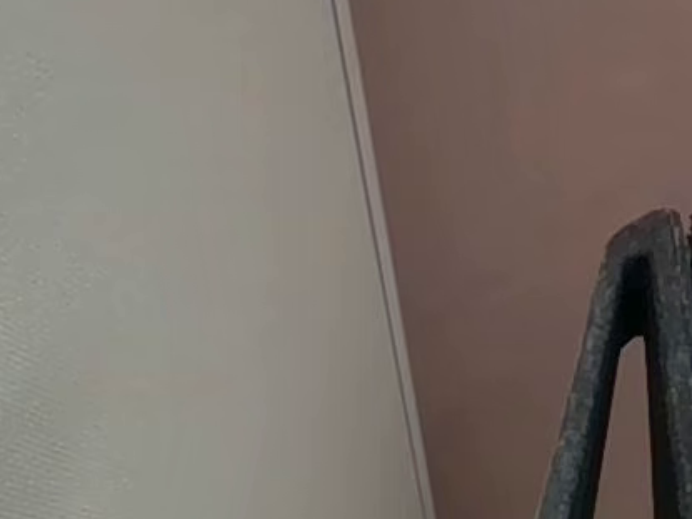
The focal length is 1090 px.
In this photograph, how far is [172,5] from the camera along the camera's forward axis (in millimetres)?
380

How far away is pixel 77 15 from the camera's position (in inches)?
12.78

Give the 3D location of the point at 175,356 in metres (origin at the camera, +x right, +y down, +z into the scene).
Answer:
(-0.052, 0.032, 0.374)

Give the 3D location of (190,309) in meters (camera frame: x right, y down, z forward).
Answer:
(-0.049, 0.017, 0.387)

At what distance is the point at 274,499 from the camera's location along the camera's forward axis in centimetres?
45.5

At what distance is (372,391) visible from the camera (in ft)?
2.008

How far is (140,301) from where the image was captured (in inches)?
13.93

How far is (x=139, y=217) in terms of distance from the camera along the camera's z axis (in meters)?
0.353

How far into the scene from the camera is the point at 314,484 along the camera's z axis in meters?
0.500

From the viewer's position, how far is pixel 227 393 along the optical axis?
410 mm

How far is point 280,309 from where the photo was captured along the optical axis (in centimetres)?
46.9

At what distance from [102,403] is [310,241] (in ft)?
0.630

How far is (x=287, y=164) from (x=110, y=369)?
0.168m

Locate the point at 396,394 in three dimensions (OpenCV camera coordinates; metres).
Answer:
(0.034, 0.083, 0.669)

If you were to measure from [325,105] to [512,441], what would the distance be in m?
0.339
